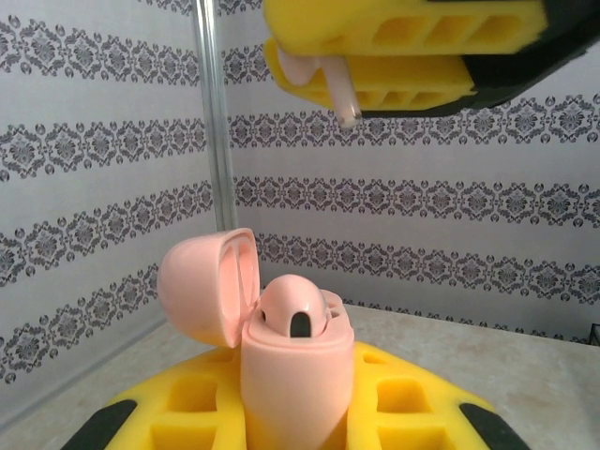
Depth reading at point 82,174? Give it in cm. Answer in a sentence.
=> The estimated depth of point 82,174 from the camera is 57.0 centimeters.
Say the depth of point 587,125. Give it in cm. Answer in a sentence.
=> The depth of point 587,125 is 54.2 centimeters.
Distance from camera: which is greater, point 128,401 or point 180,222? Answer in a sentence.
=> Between point 128,401 and point 180,222, the more distant from the lens is point 180,222.
